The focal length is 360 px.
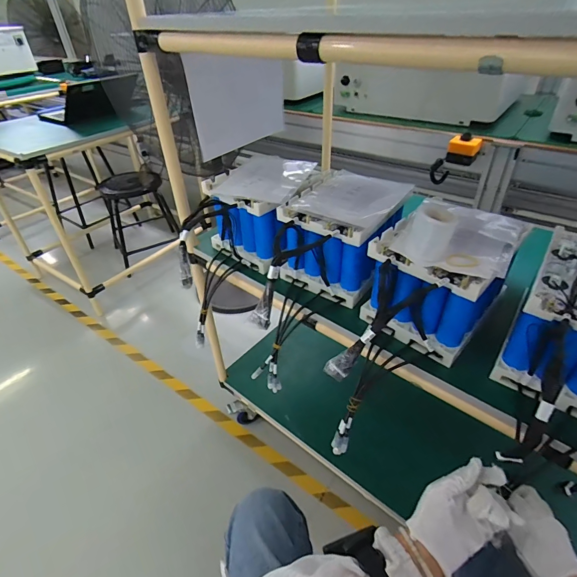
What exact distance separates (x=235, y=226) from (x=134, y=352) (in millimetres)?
966

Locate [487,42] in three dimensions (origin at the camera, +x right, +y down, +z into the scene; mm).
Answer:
(266, -329, 481)

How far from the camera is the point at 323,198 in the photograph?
69.3cm

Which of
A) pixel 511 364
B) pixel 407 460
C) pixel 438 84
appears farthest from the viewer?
pixel 438 84

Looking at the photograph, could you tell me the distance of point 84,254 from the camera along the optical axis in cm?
206.5

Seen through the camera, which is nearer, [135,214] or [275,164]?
[275,164]

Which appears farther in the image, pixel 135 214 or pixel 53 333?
pixel 135 214

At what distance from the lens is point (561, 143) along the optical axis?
1.048 meters

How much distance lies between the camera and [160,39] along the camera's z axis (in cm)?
57.7

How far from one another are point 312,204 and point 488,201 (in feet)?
2.374

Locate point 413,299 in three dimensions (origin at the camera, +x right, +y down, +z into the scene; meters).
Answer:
(0.197, 0.017, 0.567)

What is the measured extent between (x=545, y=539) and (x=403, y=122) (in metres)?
1.174

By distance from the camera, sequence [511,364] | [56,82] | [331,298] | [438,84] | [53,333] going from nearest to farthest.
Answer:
[511,364]
[331,298]
[438,84]
[53,333]
[56,82]

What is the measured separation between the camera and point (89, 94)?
139.7 cm

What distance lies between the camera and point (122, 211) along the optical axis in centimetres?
216.5

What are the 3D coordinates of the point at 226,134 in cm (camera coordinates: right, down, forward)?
(-16.1, -40.3, 94.1)

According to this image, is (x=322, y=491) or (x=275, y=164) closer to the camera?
(x=275, y=164)

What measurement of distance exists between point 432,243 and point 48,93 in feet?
8.549

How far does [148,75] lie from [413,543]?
0.804 metres

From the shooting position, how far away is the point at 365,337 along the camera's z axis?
0.503 meters

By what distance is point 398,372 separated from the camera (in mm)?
624

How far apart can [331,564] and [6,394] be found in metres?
1.610

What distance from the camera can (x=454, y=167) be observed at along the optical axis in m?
1.148
